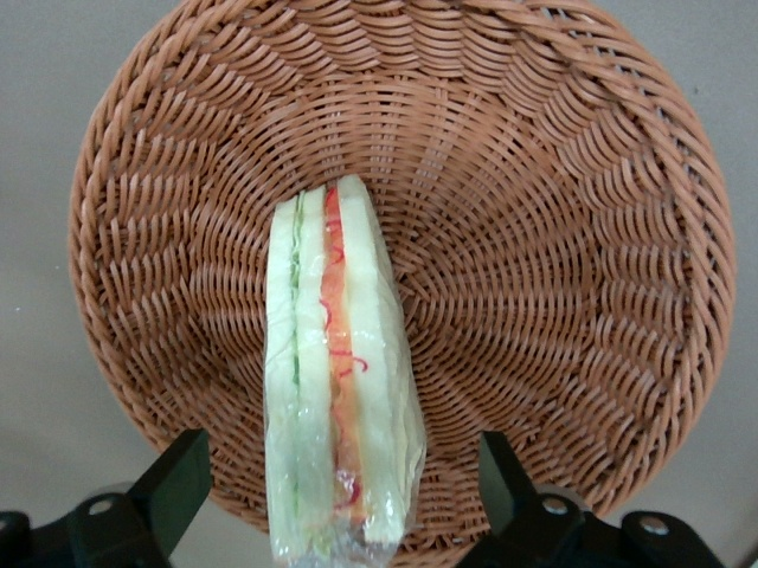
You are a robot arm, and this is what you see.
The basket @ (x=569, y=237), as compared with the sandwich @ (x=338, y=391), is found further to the right in the image.
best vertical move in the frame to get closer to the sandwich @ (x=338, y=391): up
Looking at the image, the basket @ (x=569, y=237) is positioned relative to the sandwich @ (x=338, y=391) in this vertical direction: up.
